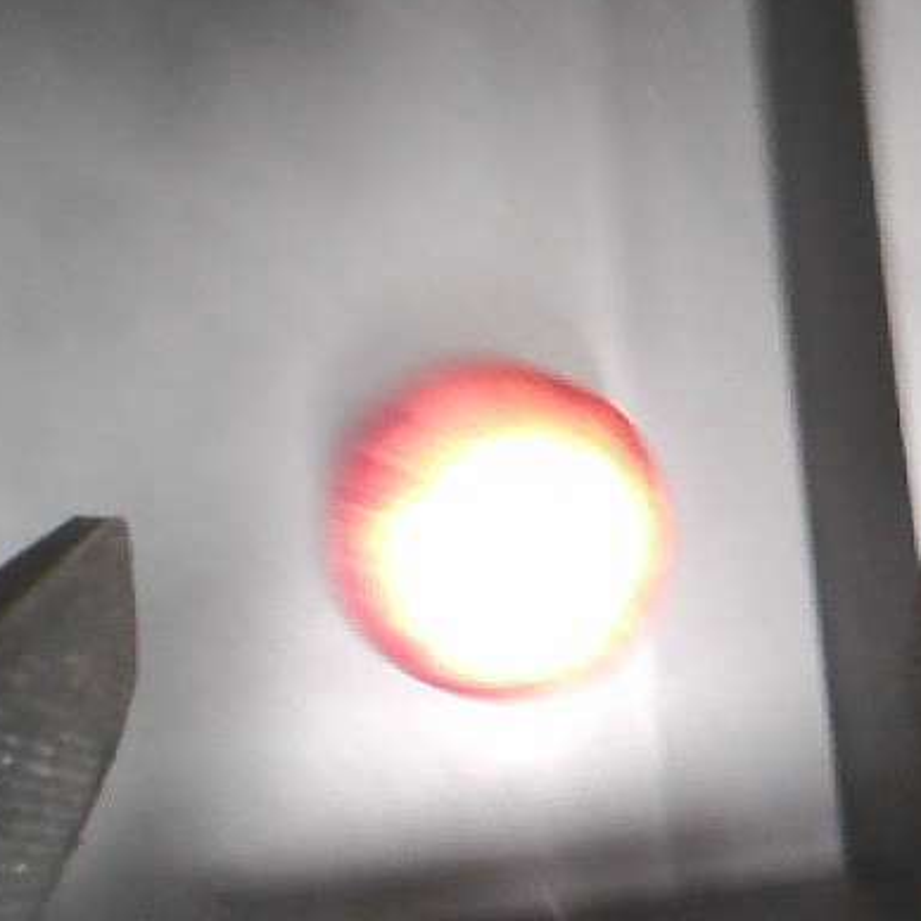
how far ahead of the gripper tips is the red apple along its axis
Round it. Still 5 in.
